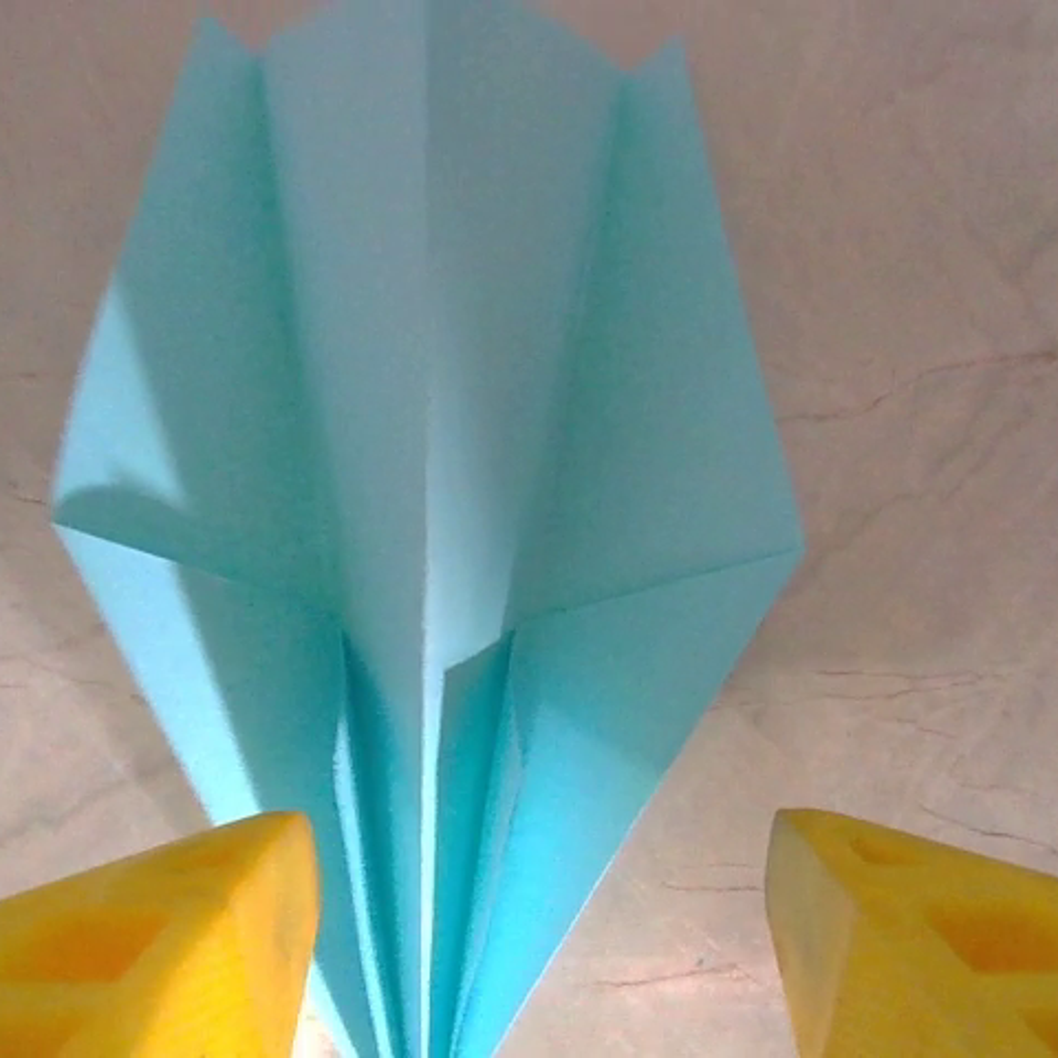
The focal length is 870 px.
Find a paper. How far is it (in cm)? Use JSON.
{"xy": [428, 523], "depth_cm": 12.4}
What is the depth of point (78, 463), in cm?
12.3
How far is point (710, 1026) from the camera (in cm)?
16.0
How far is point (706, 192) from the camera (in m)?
0.161
